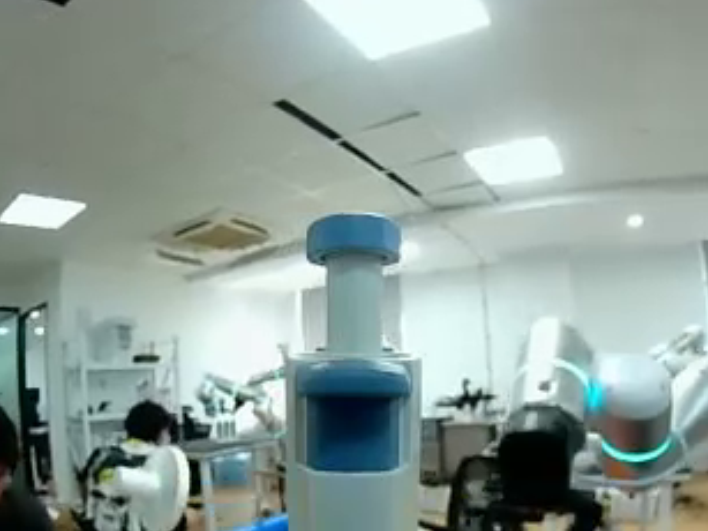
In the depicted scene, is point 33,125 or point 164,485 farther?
point 33,125

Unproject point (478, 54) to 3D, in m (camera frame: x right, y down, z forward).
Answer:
(0.588, -1.065, 2.200)

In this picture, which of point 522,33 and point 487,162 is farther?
point 487,162

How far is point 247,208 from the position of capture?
13.141ft

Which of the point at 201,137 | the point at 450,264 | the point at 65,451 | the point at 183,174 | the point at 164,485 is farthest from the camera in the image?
the point at 450,264

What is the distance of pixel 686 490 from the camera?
331.4 cm

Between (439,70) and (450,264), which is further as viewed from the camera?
(450,264)

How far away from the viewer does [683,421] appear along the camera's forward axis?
0.52 metres

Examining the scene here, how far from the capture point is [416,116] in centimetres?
279.1

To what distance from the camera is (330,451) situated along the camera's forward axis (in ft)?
0.25

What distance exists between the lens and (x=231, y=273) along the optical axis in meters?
5.45

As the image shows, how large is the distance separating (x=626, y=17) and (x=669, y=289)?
146.90 inches

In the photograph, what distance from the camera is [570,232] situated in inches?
179.89

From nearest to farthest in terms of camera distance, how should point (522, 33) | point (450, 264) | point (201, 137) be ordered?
point (522, 33), point (201, 137), point (450, 264)

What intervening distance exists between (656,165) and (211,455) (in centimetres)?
386.8

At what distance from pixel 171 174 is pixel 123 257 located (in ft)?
6.47

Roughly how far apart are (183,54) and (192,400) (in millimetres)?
4175

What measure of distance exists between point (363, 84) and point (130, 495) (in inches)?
85.52

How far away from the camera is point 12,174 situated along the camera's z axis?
269.1 centimetres

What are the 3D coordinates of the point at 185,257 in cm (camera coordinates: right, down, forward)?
(-176.3, -14.2, 500.0)

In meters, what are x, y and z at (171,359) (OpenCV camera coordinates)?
(-1.990, 0.952, 5.026)

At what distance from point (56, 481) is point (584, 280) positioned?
5.95 m

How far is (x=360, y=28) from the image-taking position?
1.93m
